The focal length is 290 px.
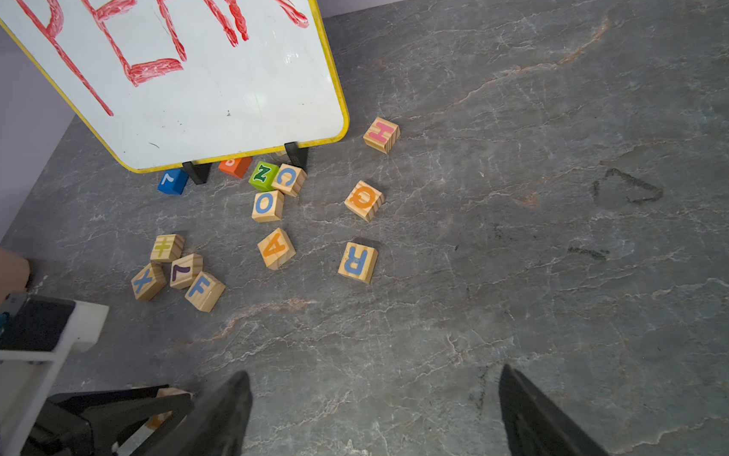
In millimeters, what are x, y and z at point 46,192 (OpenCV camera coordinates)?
(-529, -55, 498)

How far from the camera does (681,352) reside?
0.19 meters

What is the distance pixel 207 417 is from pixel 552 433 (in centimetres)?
8.5

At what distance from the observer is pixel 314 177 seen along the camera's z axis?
1.118 feet

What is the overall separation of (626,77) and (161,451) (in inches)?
16.16

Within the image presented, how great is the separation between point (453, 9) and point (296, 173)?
0.29 metres

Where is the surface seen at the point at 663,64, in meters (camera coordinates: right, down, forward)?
(0.290, -0.147, 0.266)

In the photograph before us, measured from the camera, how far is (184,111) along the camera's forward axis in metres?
0.33

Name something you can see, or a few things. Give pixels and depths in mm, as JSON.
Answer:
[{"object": "block", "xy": [276, 248], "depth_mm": 305}]

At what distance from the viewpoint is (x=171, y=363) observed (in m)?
0.31

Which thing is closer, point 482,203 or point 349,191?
point 482,203

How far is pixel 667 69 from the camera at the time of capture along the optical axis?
0.26m

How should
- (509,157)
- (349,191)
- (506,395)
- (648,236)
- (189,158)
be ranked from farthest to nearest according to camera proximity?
1. (189,158)
2. (349,191)
3. (509,157)
4. (648,236)
5. (506,395)

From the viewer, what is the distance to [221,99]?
0.32 metres

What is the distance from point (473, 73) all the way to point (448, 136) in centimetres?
8.6

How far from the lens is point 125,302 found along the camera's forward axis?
36.0 cm

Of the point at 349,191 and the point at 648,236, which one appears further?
the point at 349,191

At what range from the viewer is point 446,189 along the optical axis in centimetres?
28.6
